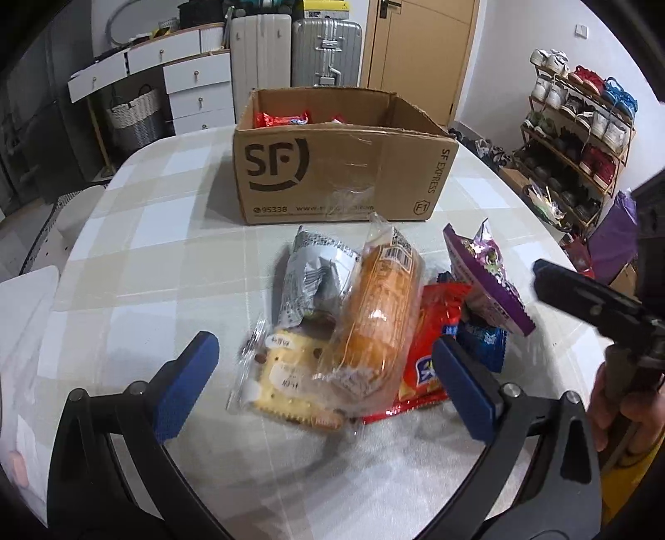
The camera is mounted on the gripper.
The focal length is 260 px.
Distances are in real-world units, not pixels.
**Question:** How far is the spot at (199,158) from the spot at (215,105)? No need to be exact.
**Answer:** 1223 millimetres

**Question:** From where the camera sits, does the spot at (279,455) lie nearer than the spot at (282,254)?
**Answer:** Yes

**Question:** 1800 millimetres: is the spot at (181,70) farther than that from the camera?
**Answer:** No

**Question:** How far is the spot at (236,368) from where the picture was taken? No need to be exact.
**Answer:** 167 millimetres

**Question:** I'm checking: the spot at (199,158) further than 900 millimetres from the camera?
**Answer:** No

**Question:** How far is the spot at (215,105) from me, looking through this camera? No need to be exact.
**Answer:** 1205 millimetres

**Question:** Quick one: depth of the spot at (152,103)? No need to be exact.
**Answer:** 1114 millimetres

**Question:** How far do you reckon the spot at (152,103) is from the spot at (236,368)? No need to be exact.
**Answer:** 1778 millimetres

